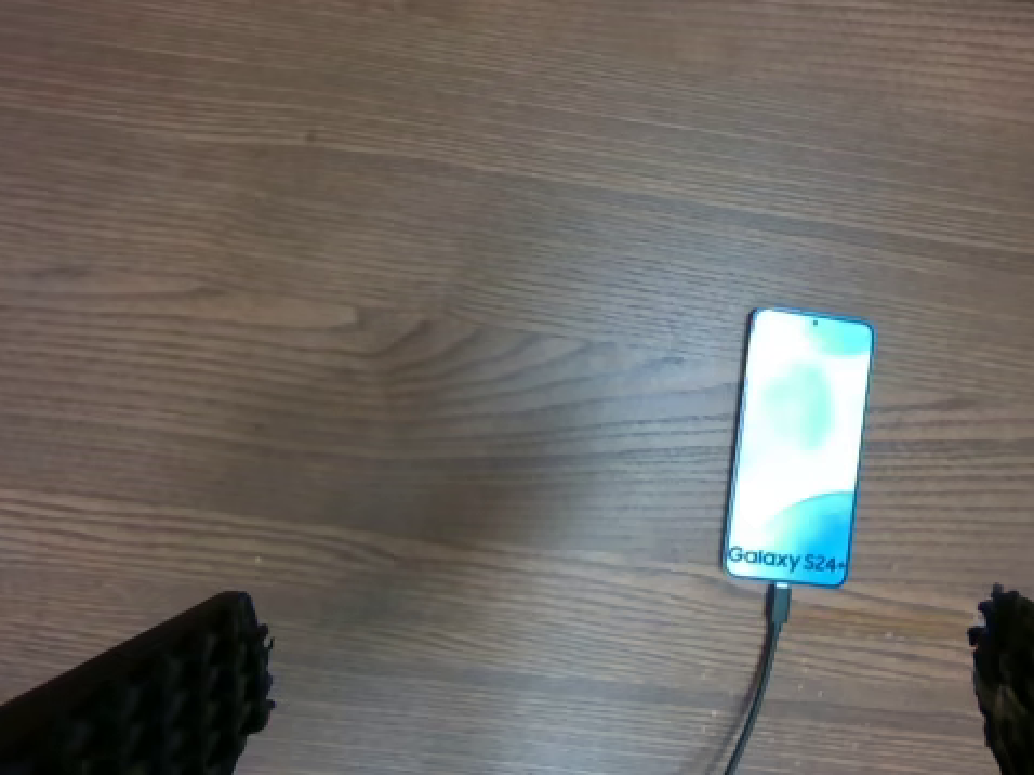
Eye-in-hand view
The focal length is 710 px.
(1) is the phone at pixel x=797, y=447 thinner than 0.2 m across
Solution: yes
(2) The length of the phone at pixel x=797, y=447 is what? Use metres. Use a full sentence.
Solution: The maximum extent of the phone at pixel x=797, y=447 is roughly 0.158 m.
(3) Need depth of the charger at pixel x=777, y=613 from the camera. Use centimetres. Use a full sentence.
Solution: The charger at pixel x=777, y=613 appears at a camera distance of 41.0 cm.
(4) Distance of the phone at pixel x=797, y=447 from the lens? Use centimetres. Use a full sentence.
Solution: From the lens, the phone at pixel x=797, y=447 is about 41.1 cm away.
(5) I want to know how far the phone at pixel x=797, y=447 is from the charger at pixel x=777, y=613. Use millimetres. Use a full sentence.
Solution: A straight line from the phone at pixel x=797, y=447 to the charger at pixel x=777, y=613 would be 98 mm long.
